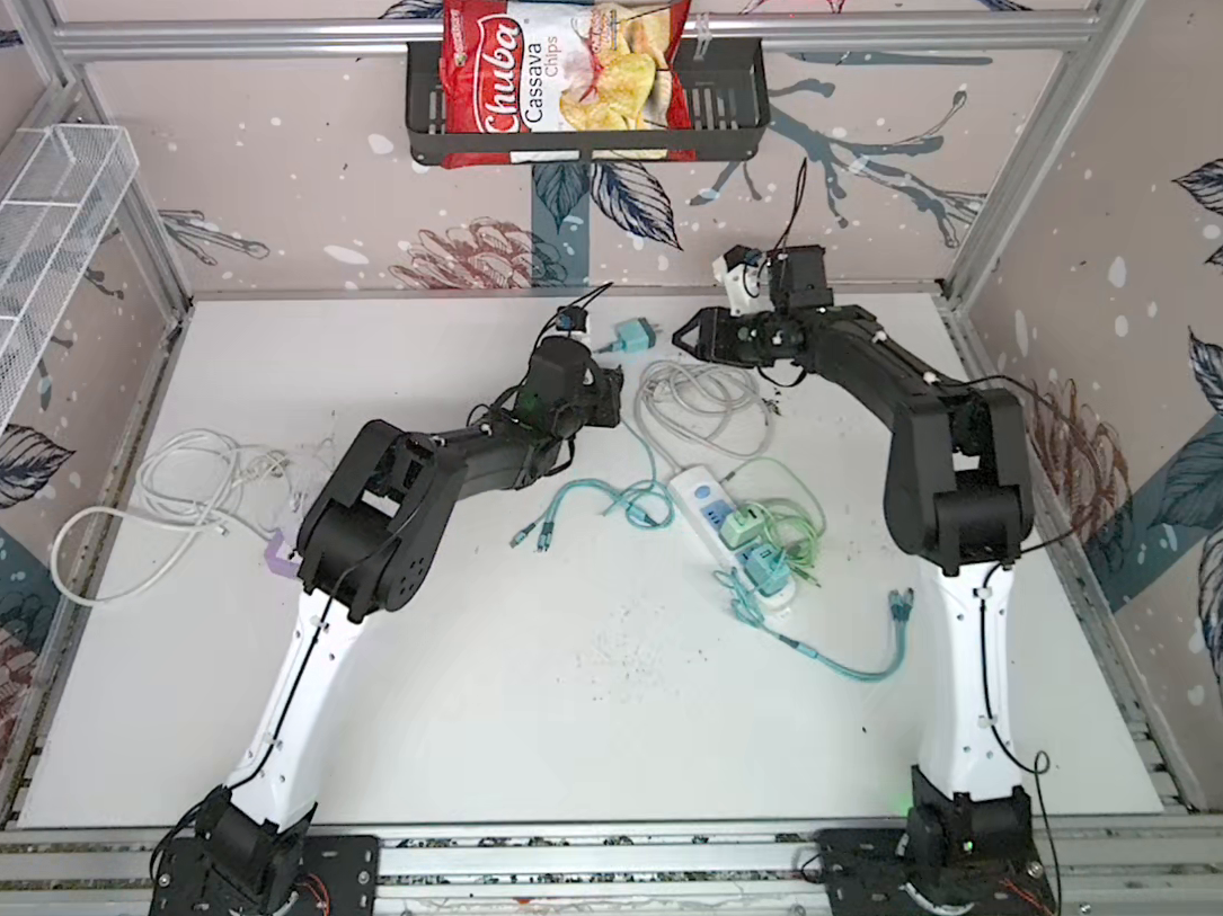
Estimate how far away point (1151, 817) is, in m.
0.792
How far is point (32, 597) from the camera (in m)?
0.930
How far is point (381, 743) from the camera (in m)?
0.864
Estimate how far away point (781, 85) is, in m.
1.047
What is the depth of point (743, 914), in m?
0.733
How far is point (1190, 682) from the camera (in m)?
0.836
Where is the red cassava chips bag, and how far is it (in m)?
(507, 65), 0.908 m
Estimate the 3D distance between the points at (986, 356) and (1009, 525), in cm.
67.3
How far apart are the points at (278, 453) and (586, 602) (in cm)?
43.0
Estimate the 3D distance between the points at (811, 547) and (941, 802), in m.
0.323
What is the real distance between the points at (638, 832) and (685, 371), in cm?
56.1
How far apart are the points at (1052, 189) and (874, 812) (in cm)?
82.5
